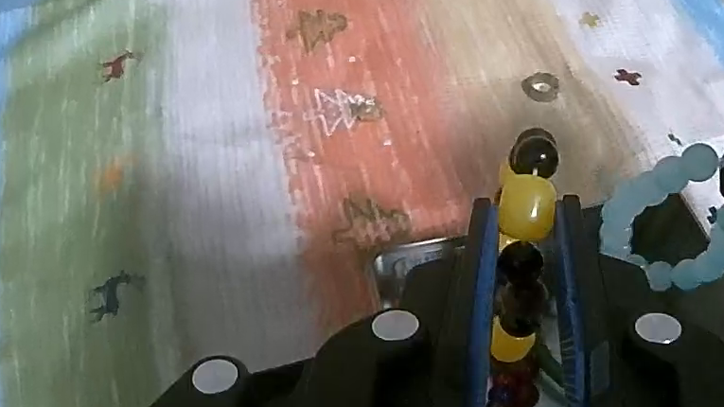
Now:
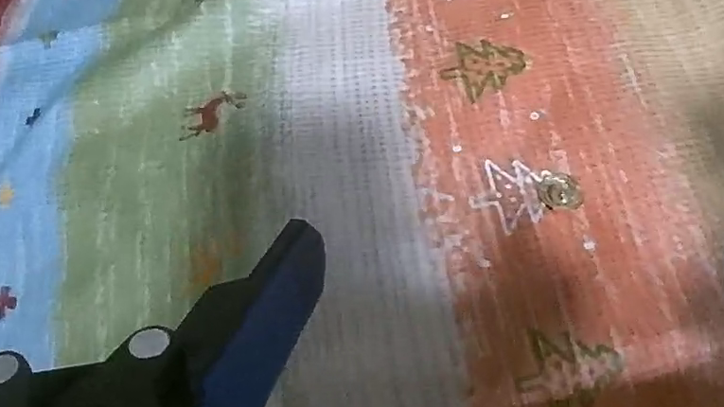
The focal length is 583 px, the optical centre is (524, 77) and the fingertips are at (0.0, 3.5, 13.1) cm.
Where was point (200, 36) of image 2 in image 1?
[109, 10]
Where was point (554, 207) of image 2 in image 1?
[363, 118]
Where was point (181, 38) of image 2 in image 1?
[95, 12]
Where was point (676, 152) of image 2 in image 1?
[457, 83]
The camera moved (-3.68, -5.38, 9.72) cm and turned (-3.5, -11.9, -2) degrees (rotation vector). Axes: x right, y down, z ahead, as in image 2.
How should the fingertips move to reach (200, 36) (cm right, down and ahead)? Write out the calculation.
Same point in image 1: (109, 10)
Lens distortion: too large to triangulate
Depth ≈ 28.1 cm
Right of the camera ≈ -17.6 cm
Down from the camera ≈ -2.3 cm
From the fingertips = (right, down, depth) - fingertips = (-17.6, -2.3, 28.1) - (0.0, 3.5, 13.1) = (-17.6, -5.8, 15.0) cm
If I closed now, would that point be between the fingertips? no
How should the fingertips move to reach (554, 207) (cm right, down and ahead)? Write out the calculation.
Same point in image 1: (363, 118)
Lens distortion: small
Without the rotation = (363, 118) rotated by (3.5, 11.9, 2) degrees = (488, 78)
Parallax in y = 78 - 207 = -129 px
Pixels from centre = 78 - 77 = 1 px
Depth = (focal length · move down - pixels from centre · move ahead) / parallax = (583 · (-5.38) - 1 · 9.72) / (-129) = (-3136.54 - 9.72) / (-129) = -3146.26 / (-129) = 24.4 cm
Right of the camera = (x - centre x) · depth / focal length = (554 - 524) · 24.4 / 583 = 1.3 cm
Down from the camera = (y - centre y) · depth / focal length = (207 - 77) · 24.4 / 583 = 5.4 cm
From the fingertips = (right, down, depth) - fingertips = (1.3, 5.4, 24.4) - (0.0, 3.5, 13.1) = (1.3, 1.9, 11.3) cm
If I closed now, would that point be between the fingertips? no
